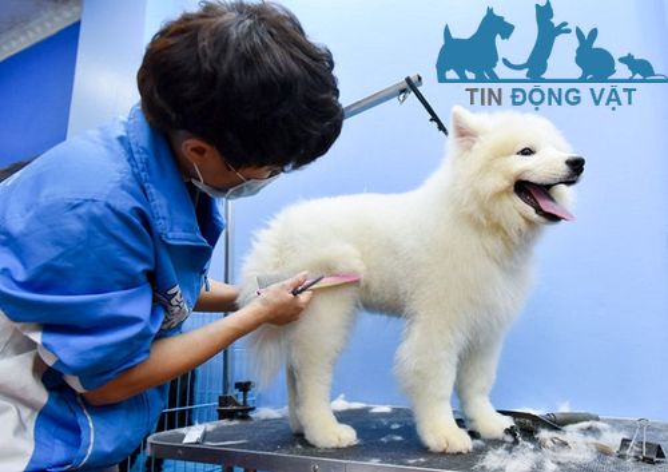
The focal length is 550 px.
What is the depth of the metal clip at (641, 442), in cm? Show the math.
Endpoints: (616, 452), (665, 452)
Real size ≈ 10.7 cm
Apparent size = 665 - 616 = 49 px
Distance from the camera = focal length * real size / apparent size = 550 * 10.7 / 49 = 120.1 cm
